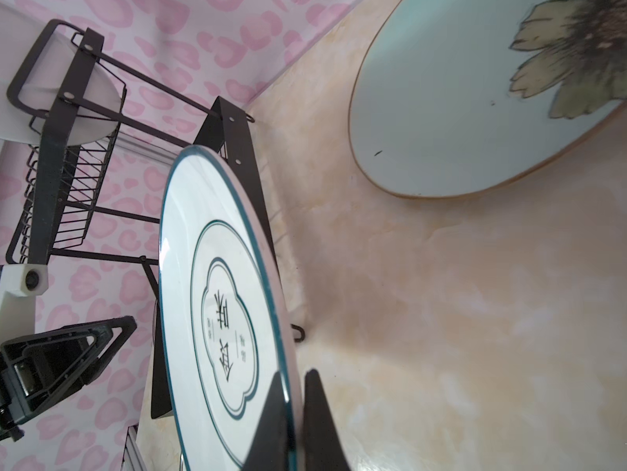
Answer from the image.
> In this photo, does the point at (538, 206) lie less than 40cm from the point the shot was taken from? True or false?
true
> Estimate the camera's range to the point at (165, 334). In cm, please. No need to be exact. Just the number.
22
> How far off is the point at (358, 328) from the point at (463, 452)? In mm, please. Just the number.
100
